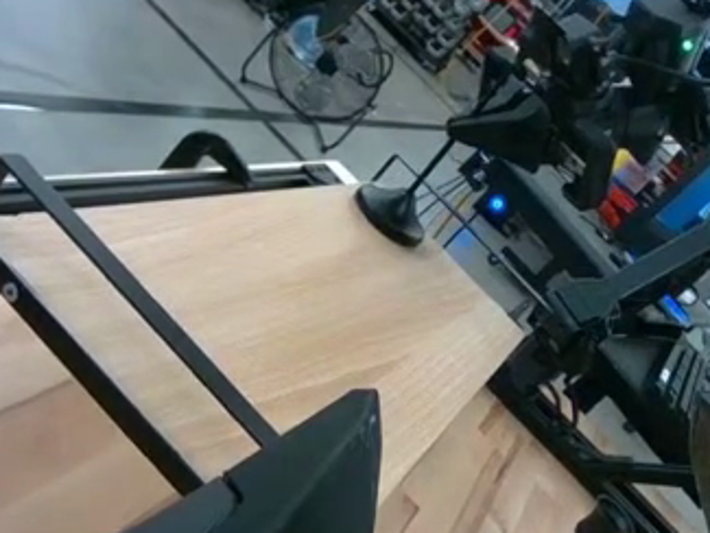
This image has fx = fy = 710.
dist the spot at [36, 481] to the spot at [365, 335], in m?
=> 0.184 metres
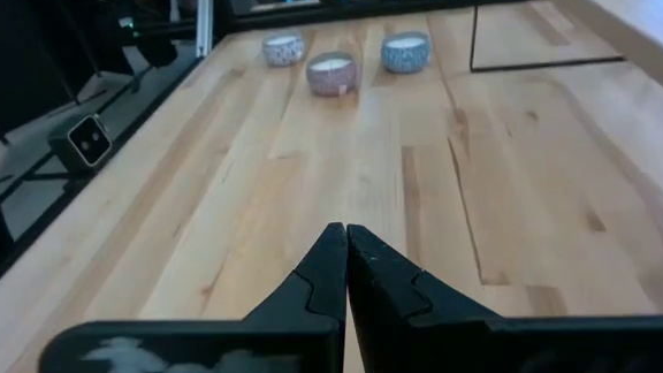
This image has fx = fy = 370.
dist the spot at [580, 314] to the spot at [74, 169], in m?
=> 0.450 metres
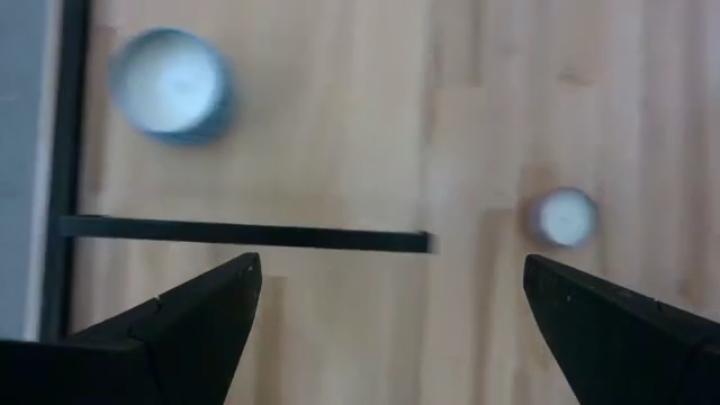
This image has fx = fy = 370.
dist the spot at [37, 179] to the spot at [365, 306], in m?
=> 0.350 metres
